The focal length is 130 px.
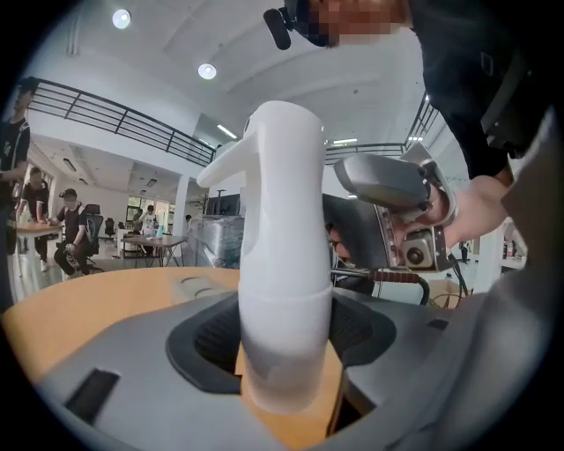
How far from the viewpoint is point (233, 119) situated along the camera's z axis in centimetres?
569.9

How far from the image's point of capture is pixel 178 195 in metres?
4.104

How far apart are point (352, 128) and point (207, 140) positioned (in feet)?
27.382

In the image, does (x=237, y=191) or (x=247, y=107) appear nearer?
(x=237, y=191)

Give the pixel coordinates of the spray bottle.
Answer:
[285, 339]

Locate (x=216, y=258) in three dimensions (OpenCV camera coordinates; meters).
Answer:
(-0.723, 0.404, 1.360)

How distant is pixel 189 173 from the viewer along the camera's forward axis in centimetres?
423.0

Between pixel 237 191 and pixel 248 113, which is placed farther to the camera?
pixel 248 113

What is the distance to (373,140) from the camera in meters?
6.311

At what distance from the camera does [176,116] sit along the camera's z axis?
3.506 meters

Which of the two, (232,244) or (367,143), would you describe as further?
(367,143)

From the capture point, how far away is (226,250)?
142.1 cm

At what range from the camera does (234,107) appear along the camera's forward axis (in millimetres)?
5179

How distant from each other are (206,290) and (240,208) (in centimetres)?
325.8

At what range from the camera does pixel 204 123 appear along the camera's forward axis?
5.252 meters

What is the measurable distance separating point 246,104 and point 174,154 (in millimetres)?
4222

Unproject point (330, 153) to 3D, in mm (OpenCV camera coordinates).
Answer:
(2040, -2841, 4952)

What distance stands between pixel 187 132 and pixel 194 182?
213.3 centimetres
